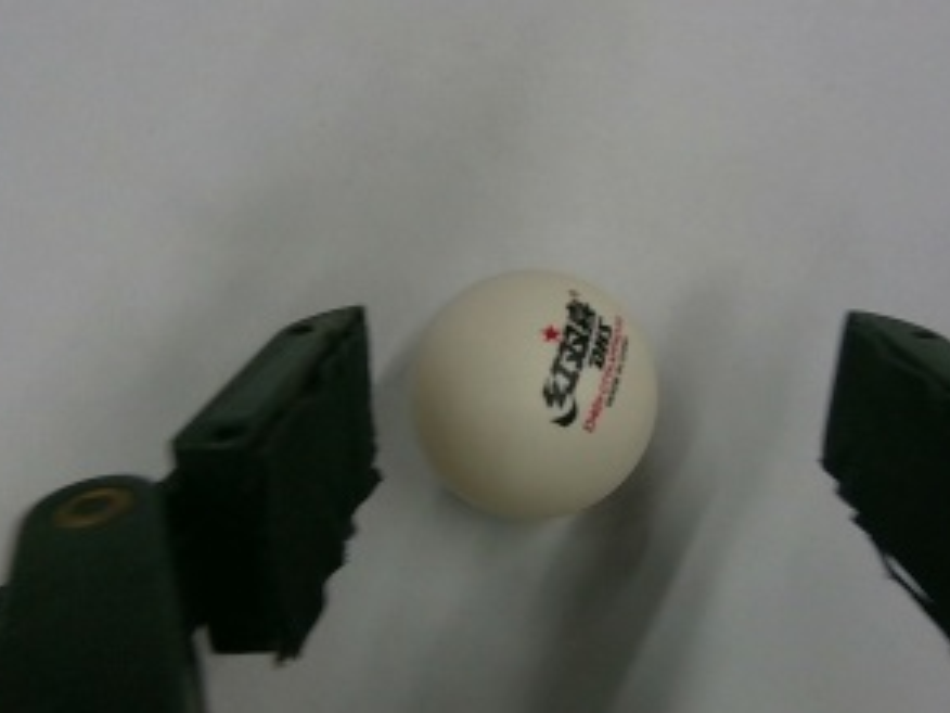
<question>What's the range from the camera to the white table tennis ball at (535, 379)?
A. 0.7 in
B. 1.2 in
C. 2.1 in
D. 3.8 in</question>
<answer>D.</answer>
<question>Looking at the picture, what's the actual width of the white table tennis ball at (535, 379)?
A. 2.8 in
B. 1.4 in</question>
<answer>B.</answer>
